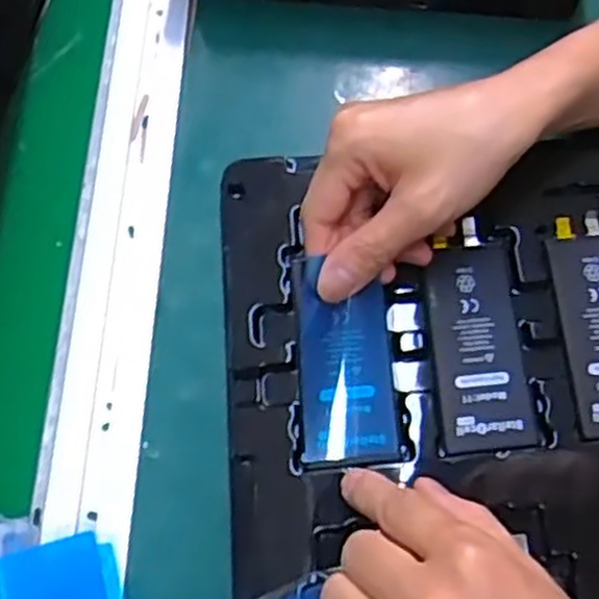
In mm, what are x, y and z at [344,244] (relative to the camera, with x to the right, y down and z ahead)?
(20, -25, 348)

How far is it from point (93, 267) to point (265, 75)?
0.471 feet

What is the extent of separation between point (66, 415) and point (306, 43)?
0.241m

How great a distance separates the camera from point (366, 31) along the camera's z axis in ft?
1.483

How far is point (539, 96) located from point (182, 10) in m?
0.233

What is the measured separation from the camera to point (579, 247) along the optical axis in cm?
38.1

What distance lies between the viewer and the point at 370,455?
355mm

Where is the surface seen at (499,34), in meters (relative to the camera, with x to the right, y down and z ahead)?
(0.120, -0.159, 0.450)

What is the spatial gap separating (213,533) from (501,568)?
158 millimetres

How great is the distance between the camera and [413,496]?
0.310 metres

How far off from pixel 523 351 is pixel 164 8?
11.43 inches

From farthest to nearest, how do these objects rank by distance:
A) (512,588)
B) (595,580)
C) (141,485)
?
(141,485), (595,580), (512,588)

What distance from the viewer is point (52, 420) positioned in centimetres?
39.6

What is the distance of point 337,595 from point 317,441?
0.239 ft

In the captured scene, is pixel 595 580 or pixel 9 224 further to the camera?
pixel 9 224

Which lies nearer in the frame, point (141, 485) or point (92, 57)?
point (141, 485)

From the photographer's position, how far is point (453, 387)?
0.363 meters

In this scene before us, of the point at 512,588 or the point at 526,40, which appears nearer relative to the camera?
the point at 512,588

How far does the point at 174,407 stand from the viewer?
0.393m

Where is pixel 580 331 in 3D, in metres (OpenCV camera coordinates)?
(0.134, 0.015, 0.368)

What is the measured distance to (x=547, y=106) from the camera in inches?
13.03

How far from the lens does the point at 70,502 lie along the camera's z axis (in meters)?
0.386

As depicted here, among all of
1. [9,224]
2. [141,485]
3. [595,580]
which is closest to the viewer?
[595,580]
